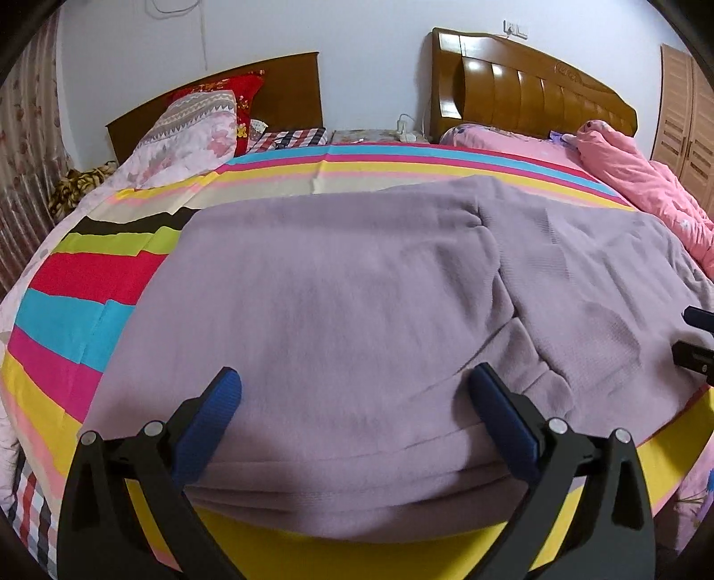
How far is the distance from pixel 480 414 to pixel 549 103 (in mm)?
1818

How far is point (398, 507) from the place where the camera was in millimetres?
87

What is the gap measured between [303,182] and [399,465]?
0.303 metres

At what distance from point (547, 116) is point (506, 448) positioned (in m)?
1.813

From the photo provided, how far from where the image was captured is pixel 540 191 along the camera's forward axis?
304 mm

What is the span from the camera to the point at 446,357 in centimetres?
12.6

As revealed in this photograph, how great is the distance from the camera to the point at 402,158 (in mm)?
368

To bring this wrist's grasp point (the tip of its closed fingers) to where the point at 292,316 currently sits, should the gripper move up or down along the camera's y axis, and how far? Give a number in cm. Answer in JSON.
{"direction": "up", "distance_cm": 2.2}

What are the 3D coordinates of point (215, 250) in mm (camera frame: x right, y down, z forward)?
(-97, -29, 175)

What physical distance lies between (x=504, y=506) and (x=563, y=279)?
0.160m

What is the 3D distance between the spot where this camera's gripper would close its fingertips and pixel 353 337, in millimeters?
13

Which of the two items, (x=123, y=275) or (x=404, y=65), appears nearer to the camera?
(x=123, y=275)

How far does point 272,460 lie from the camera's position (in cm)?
9.2

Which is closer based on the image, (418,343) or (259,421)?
(259,421)

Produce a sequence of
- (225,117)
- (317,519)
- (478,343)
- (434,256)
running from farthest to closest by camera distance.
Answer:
(225,117)
(434,256)
(478,343)
(317,519)

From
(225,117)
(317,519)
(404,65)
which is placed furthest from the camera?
(404,65)

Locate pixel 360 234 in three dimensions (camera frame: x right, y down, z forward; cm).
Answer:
(0.4, -4.1, 19.3)

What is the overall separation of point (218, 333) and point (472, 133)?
1.271 meters

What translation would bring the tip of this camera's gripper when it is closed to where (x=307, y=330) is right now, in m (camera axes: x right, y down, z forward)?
(-0.023, -0.015, 0.007)

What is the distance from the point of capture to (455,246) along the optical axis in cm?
17.6

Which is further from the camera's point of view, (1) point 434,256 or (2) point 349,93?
(2) point 349,93

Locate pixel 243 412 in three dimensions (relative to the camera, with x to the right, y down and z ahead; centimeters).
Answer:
(-4.8, 5.2, 10.5)

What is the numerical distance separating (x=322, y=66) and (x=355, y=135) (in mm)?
460

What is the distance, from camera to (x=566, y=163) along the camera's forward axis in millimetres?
820

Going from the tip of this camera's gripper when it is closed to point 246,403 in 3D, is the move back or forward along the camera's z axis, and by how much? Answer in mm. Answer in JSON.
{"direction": "back", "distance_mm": 22}

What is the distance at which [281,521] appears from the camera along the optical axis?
82 mm

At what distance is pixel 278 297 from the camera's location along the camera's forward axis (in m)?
0.151
